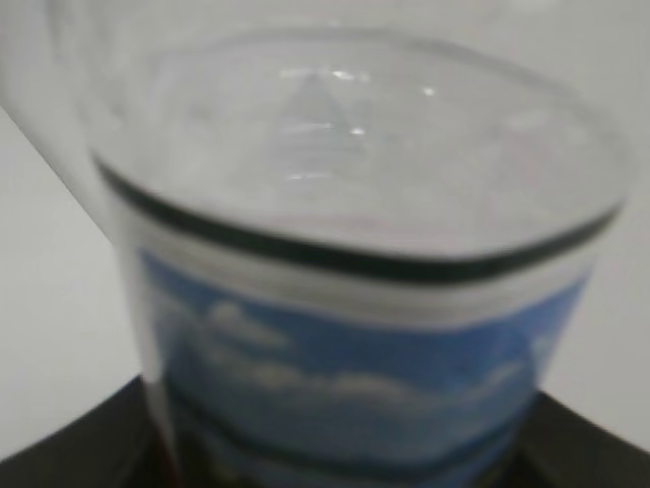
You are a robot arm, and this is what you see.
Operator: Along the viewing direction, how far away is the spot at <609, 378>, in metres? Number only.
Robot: 0.291
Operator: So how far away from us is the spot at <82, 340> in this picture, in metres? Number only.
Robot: 0.433
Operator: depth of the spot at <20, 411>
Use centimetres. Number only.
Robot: 34.9
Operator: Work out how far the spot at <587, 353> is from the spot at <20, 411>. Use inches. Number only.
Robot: 14.8
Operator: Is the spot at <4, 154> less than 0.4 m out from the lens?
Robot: No
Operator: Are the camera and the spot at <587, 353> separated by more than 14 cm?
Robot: Yes
